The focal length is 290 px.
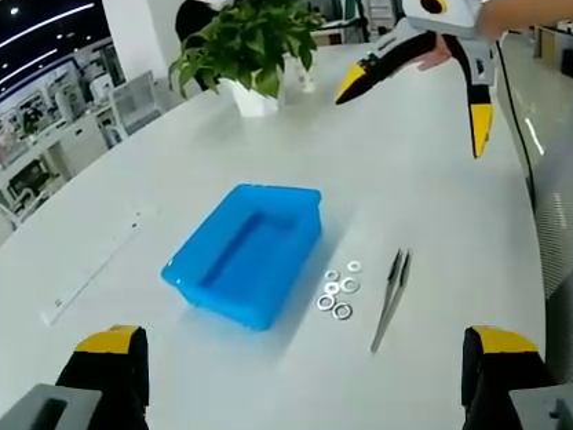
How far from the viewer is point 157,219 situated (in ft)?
1.518

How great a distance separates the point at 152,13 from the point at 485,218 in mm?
3344

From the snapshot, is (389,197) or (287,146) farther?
(287,146)

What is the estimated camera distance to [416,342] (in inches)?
8.51

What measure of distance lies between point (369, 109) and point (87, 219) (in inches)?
27.35

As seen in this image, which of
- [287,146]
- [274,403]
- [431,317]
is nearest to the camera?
[274,403]

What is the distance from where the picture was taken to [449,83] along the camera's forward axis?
27.21 inches

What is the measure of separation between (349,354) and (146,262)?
0.991ft

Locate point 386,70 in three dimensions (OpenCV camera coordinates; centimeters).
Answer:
(10.6, -15.5, 27.3)

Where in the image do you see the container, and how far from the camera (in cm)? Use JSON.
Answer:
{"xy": [245, 251], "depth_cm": 35.5}

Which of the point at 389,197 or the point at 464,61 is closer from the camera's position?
the point at 464,61

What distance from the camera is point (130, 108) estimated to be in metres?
2.221

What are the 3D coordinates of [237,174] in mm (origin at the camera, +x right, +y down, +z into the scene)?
(-89, -73, 518)

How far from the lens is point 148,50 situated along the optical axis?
2603 mm

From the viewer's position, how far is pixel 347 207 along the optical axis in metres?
0.377

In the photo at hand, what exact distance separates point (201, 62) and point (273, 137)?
0.260m

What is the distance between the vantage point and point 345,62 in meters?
1.113

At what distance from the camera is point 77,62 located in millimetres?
3945
